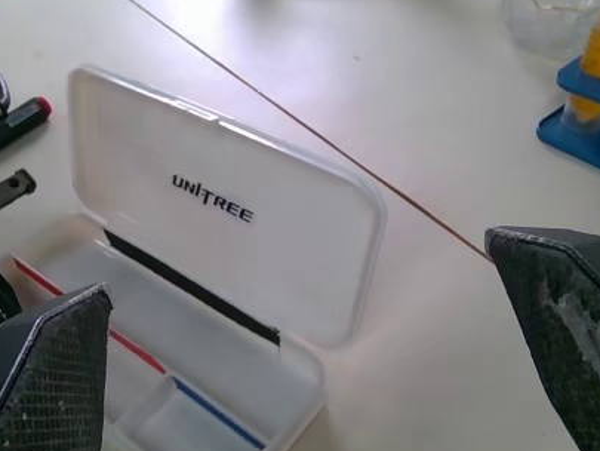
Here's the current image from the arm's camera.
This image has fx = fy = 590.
> Depth order question: does the spot at [474, 275] come after the spot at [162, 103] going away from the camera? Reply YES or NO.
YES
> What's the distance from my viewpoint to the spot at [428, 147]? Roughly is fine.
43 cm
> How far back from the lens is the spot at [153, 140]? Roughly is fine.
28 cm
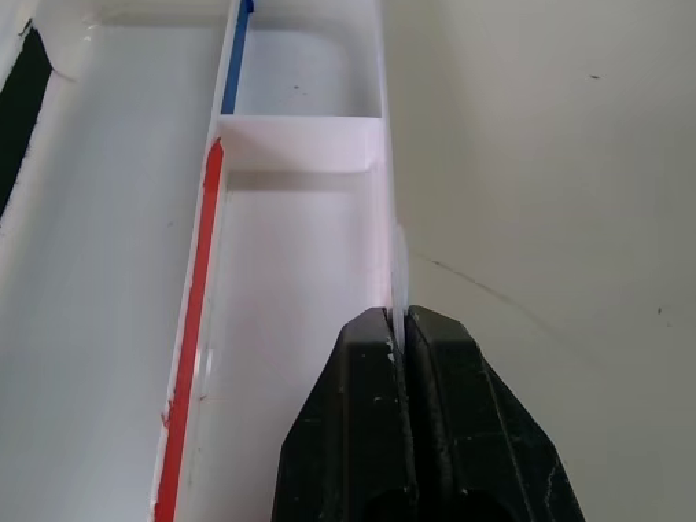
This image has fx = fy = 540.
> Depth order question: does the spot at [519, 330] come after the spot at [529, 191] going away from the camera? Reply YES or NO.
NO
> What's the distance from my viewpoint to the spot at [15, 275]? Roughly is fine.
11 cm
> How far back from the lens is the spot at [478, 451]? Roughly is fine.
6 cm
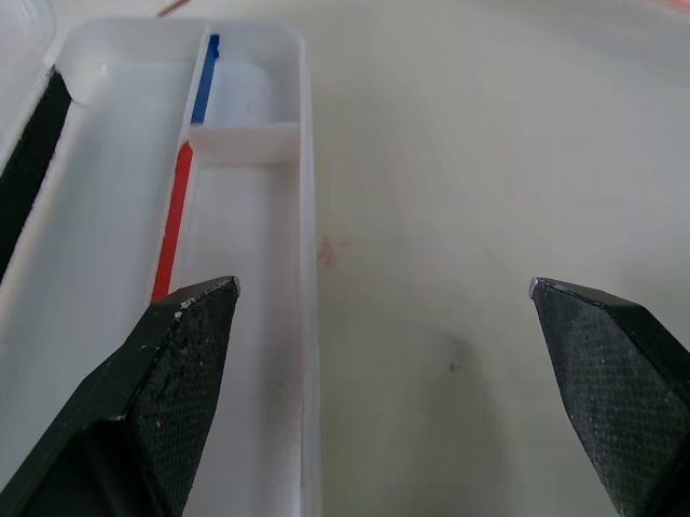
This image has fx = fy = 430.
> Depth order question: does the spot at [469, 461] come after the spot at [93, 127] going away from the camera? Reply YES or NO.
NO
> What's the distance from my viewpoint to the spot at [390, 476]? Roughly is fine.
9 cm
> How far back from the lens is the spot at [119, 131]? Roughly is fine.
14 cm
